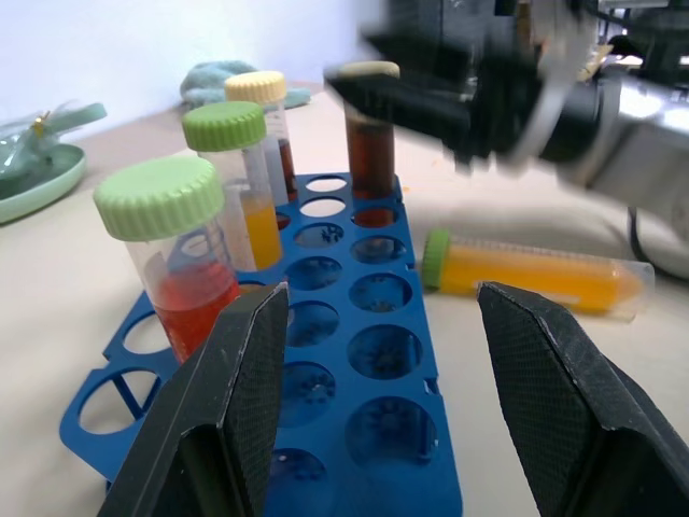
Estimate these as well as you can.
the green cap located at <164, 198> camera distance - 11.0 cm
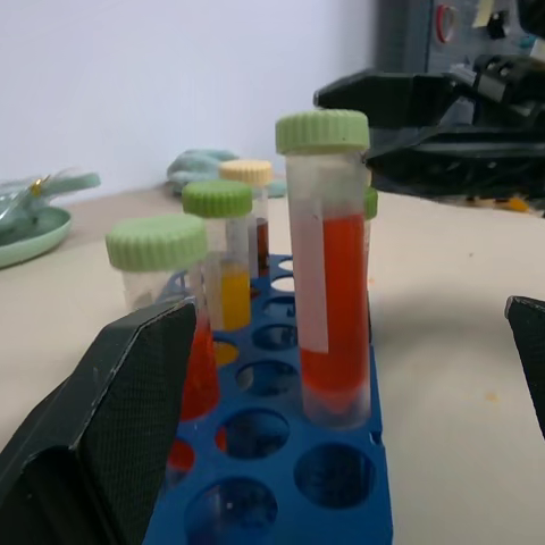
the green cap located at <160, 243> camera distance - 14.3 cm
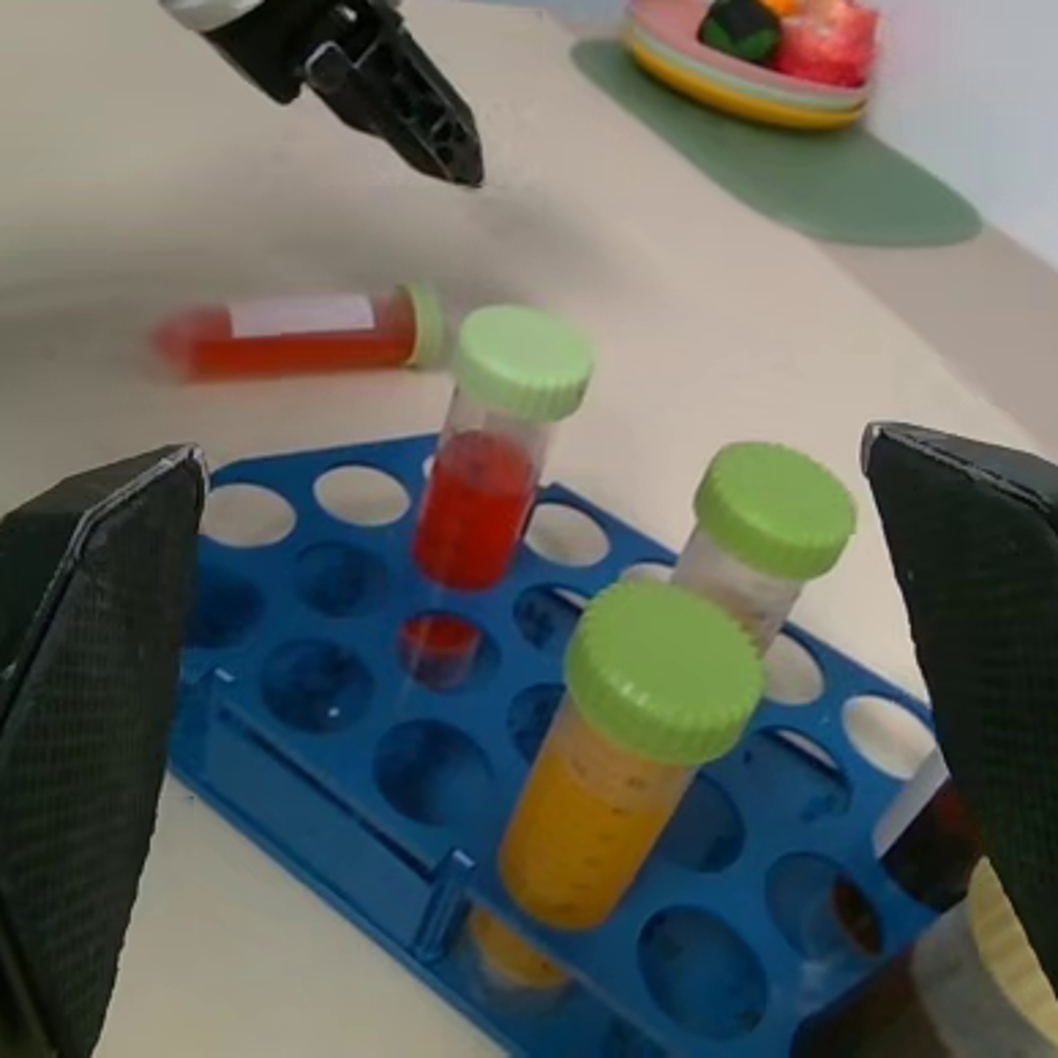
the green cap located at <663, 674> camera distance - 18.6 cm
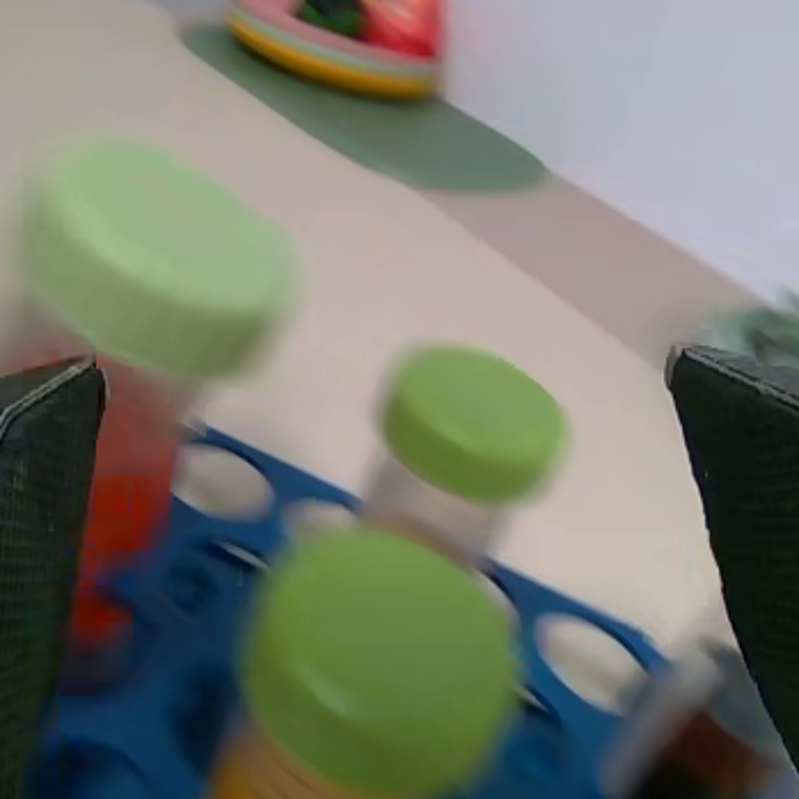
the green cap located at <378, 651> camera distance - 10.9 cm
